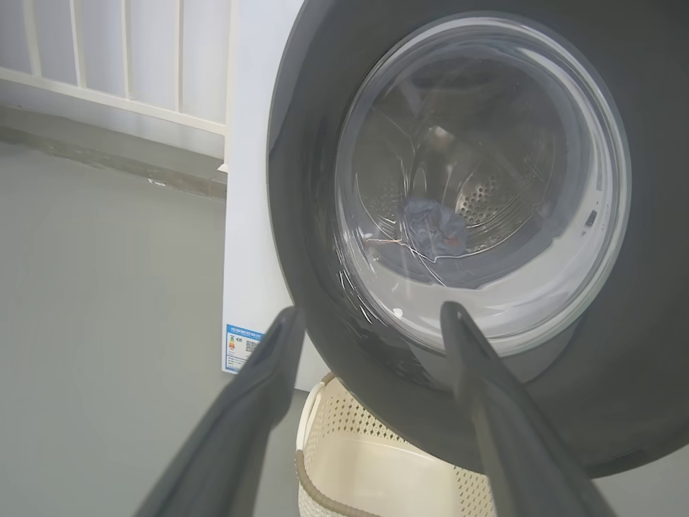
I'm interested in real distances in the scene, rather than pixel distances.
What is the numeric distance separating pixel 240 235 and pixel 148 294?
0.451 m

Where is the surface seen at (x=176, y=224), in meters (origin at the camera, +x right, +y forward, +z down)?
(-0.521, 1.158, -0.104)

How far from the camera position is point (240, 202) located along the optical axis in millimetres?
499

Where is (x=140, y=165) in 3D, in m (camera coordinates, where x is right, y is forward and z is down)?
(-0.735, 1.355, -0.336)

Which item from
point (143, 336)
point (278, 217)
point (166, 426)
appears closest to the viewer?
point (278, 217)

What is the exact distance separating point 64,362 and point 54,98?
1.302 metres

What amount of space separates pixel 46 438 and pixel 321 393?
400 millimetres

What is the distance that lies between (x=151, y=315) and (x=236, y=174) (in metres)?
0.462

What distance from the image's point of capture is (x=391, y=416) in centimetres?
36.2

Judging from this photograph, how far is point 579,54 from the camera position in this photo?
13.34 inches

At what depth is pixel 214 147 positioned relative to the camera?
56.97 inches

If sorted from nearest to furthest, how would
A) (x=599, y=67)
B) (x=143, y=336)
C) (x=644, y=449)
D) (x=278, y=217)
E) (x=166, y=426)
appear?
1. (x=644, y=449)
2. (x=599, y=67)
3. (x=278, y=217)
4. (x=166, y=426)
5. (x=143, y=336)

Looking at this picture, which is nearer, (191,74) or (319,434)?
(319,434)

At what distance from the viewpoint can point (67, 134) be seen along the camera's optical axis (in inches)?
54.86

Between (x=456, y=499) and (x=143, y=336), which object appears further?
(x=143, y=336)

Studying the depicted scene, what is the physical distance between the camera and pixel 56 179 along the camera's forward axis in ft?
4.160

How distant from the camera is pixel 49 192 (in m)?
1.180

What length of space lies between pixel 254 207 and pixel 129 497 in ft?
1.353

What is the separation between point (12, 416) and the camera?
0.535m

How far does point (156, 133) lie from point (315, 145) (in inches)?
50.39

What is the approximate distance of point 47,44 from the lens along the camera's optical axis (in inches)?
51.48

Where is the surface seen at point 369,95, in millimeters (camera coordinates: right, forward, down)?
(30, 404, -184)

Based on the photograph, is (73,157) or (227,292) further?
(73,157)
